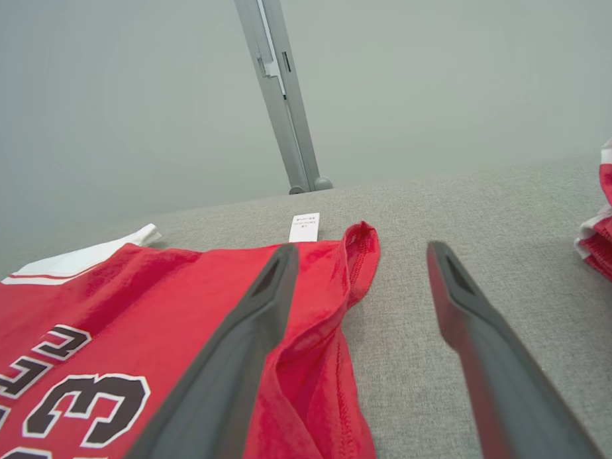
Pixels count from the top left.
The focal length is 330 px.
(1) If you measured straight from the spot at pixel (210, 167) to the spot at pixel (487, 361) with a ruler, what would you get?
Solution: ~75.3 cm
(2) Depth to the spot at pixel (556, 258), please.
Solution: ~22.6 cm
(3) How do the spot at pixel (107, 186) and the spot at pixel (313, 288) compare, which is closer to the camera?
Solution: The spot at pixel (313, 288)
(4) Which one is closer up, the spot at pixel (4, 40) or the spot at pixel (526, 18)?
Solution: The spot at pixel (526, 18)
